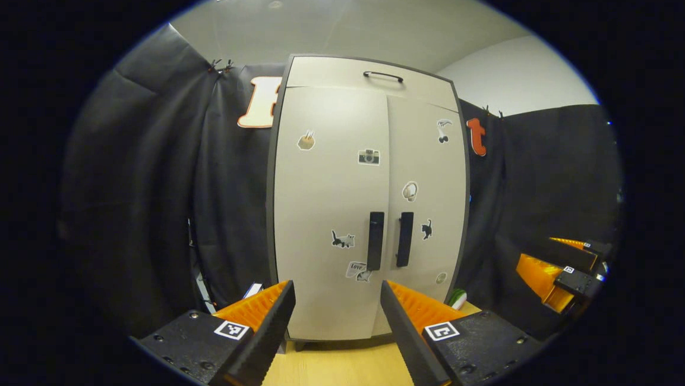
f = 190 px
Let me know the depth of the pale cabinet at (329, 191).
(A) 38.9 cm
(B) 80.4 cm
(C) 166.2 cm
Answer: A
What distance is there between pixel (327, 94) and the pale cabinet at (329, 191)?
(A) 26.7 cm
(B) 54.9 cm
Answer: A
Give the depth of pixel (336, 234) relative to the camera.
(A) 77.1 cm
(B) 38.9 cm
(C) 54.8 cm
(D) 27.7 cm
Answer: B
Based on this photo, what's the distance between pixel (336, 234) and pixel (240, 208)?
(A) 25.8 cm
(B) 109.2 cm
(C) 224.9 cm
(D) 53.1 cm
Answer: D
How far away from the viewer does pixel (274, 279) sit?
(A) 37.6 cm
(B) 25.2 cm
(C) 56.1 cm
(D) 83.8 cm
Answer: A
